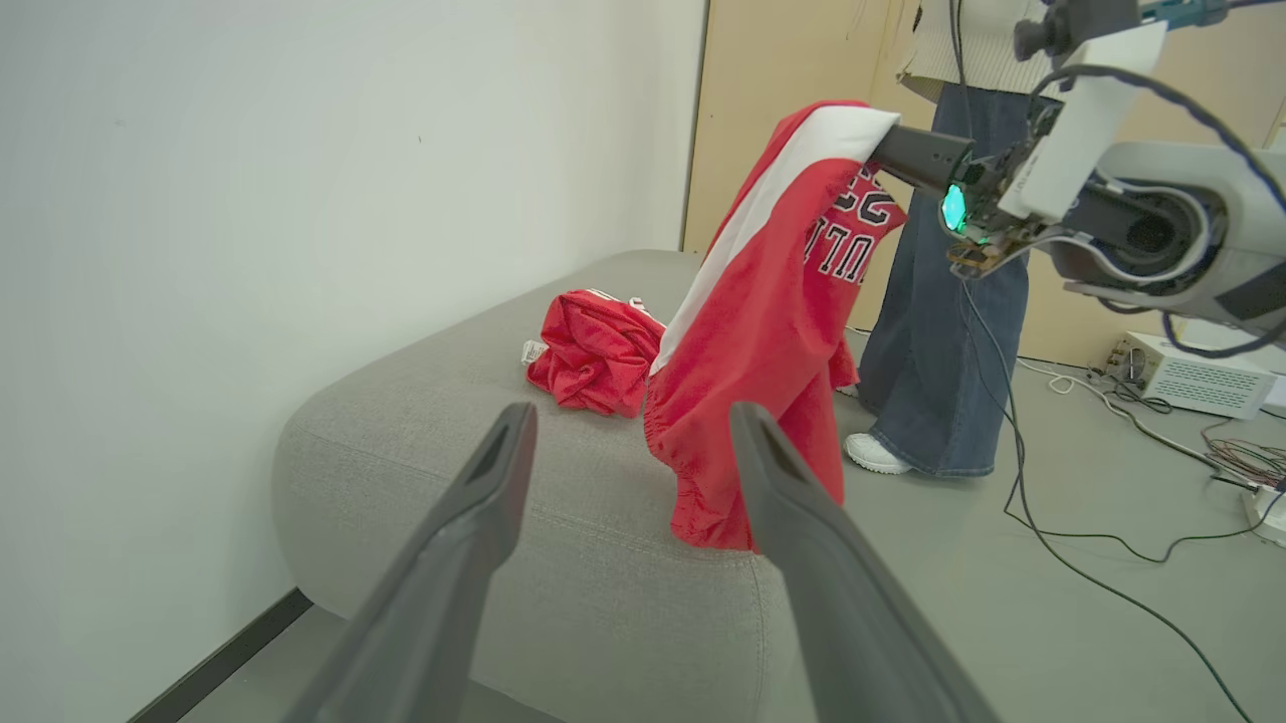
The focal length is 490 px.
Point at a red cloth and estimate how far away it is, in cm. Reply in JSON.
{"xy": [600, 332], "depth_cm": 46.4}
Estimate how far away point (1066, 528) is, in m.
0.860
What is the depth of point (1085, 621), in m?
0.678
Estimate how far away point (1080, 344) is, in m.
1.585
